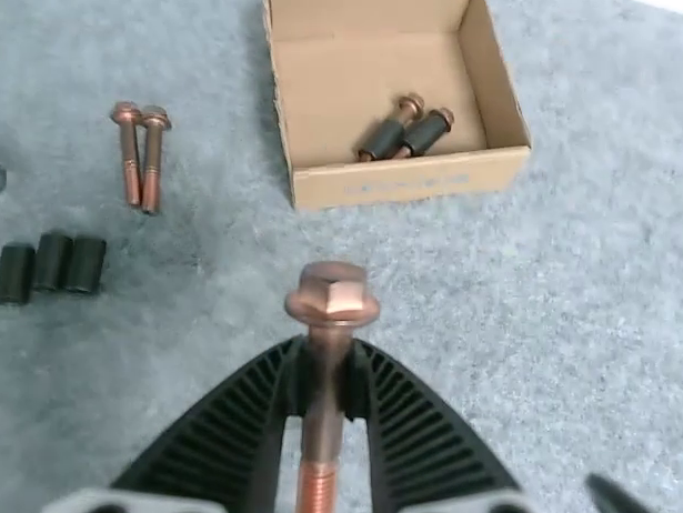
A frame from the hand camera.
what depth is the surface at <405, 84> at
0.380 m
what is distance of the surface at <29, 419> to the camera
0.286 m
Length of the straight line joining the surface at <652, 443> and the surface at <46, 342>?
0.372 m
